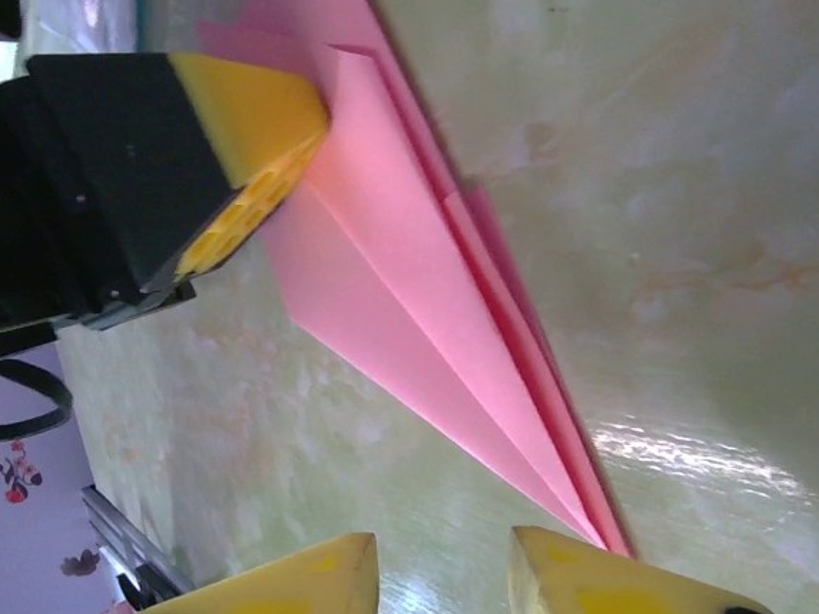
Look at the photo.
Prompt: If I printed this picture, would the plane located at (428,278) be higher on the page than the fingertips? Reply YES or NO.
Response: YES.

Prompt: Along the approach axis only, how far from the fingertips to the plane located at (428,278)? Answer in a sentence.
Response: Only counting the approach direction, the plane located at (428,278) is forward of the fingertip plane by 7.5cm.

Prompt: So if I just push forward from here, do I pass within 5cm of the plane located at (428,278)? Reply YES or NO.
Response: YES

